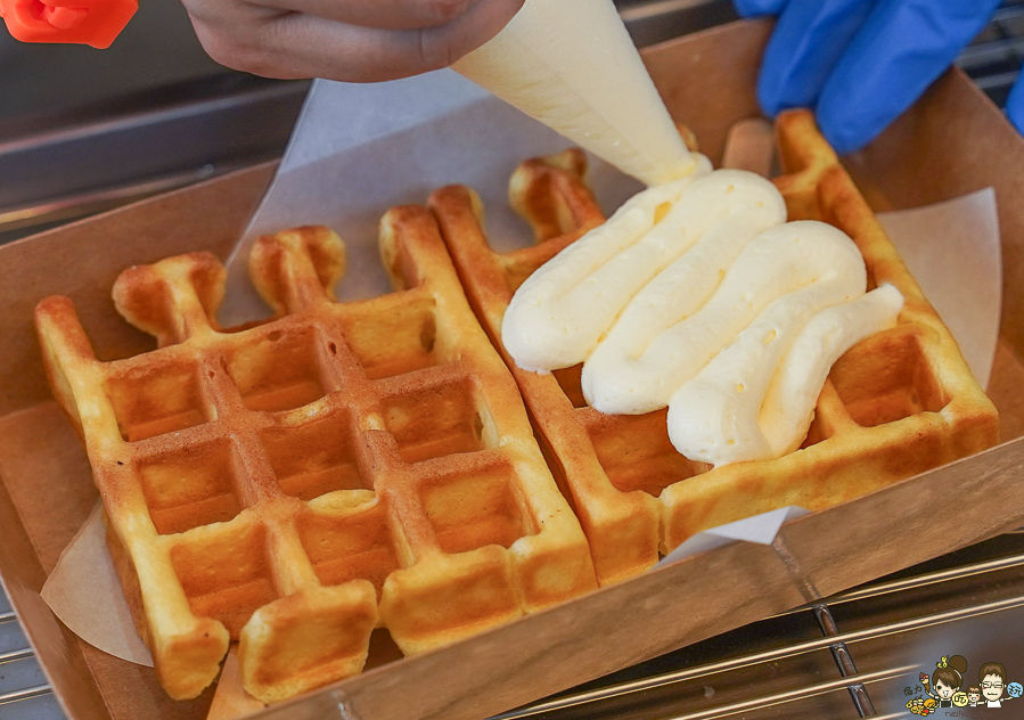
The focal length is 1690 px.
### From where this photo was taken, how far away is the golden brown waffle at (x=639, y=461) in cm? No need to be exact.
Approximately 39 cm

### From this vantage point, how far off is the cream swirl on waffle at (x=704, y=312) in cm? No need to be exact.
Approximately 39 cm

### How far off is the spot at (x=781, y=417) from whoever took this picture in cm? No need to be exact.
Approximately 38 cm

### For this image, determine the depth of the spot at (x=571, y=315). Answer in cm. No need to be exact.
Approximately 39 cm

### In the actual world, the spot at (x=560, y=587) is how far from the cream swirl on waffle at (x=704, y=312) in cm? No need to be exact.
Approximately 7 cm

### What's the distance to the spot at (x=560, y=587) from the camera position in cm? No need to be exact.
Approximately 37 cm

